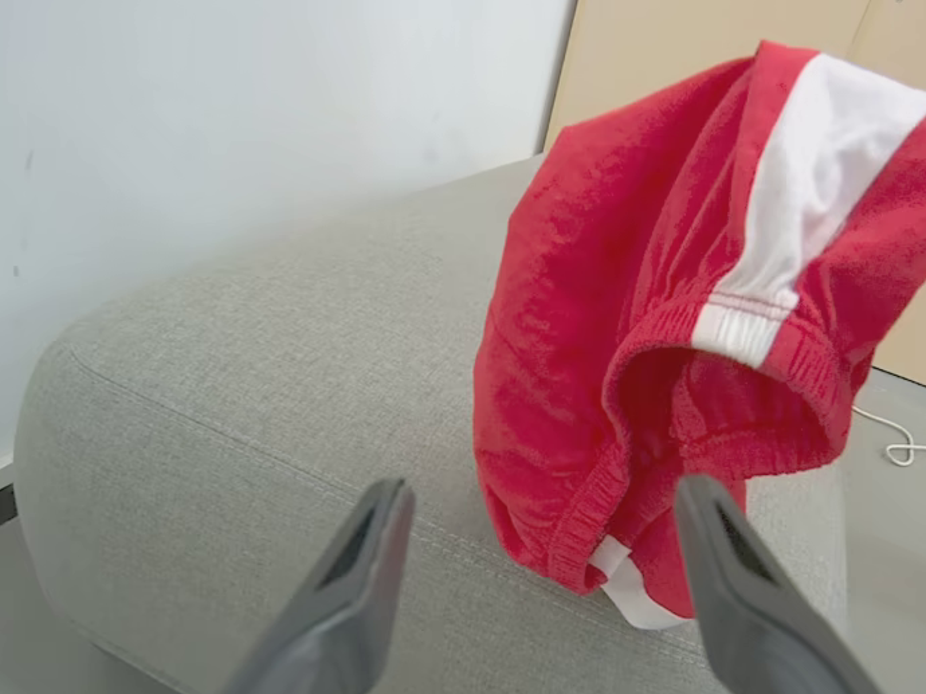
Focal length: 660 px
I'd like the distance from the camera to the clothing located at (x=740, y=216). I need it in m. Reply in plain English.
Along the camera's viewing axis, the clothing located at (x=740, y=216) is 0.183 m out.
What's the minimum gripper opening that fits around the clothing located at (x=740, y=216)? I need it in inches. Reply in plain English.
For the clothing located at (x=740, y=216), the width is 5.1 in.
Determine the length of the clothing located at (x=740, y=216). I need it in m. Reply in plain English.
Physically, the clothing located at (x=740, y=216) is about 0.210 m in length.
